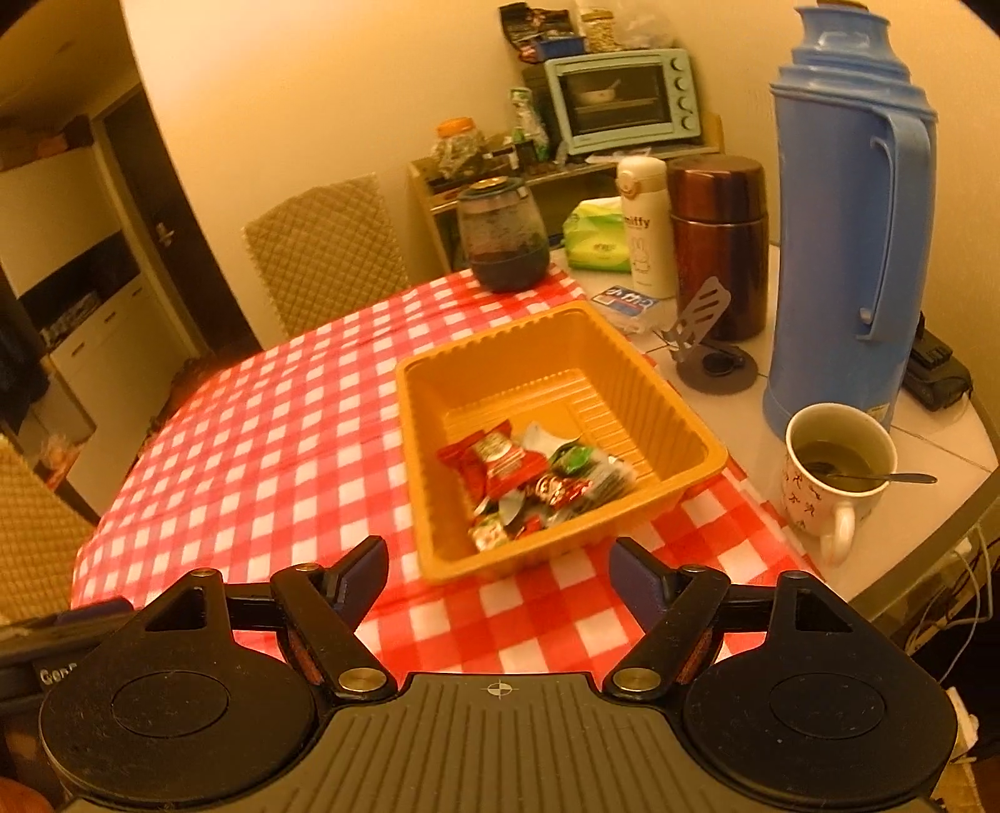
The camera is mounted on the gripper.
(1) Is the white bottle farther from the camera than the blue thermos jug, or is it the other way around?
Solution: the white bottle
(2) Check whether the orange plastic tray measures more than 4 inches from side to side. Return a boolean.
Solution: true
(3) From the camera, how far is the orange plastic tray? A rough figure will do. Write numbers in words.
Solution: twenty inches
